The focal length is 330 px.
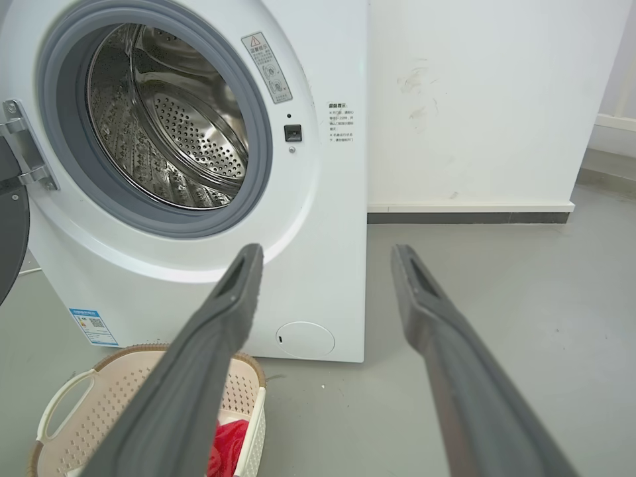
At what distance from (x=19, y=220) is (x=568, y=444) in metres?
0.943

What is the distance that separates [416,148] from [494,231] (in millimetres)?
384

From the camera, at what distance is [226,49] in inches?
15.35

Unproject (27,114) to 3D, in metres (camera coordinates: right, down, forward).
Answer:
(-0.429, -0.184, 0.470)

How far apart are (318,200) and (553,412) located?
0.572 metres

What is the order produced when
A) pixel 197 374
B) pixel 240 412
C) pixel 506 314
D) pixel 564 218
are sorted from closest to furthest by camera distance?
pixel 197 374
pixel 240 412
pixel 506 314
pixel 564 218

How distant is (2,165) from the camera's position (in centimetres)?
45.9

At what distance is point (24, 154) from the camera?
0.487 m

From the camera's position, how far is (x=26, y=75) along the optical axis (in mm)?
439

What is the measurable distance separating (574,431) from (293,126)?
68.7 cm

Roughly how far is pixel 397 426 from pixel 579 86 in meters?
0.991

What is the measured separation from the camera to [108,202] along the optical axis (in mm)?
541

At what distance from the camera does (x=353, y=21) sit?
0.343 meters

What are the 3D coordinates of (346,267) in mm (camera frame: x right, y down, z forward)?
(44, 47, 528)

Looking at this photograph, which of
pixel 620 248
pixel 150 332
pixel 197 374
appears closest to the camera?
pixel 197 374

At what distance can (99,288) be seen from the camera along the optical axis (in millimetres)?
624

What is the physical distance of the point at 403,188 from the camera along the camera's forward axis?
1074 mm

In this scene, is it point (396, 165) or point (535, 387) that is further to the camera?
point (396, 165)

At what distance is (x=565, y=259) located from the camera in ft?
3.047

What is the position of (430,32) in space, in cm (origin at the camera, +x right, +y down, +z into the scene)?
(29.2, -53.7, 83.6)

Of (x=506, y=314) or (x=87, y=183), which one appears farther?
(x=506, y=314)

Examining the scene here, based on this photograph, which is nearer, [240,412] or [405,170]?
[240,412]

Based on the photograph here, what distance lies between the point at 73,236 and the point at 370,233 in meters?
0.814
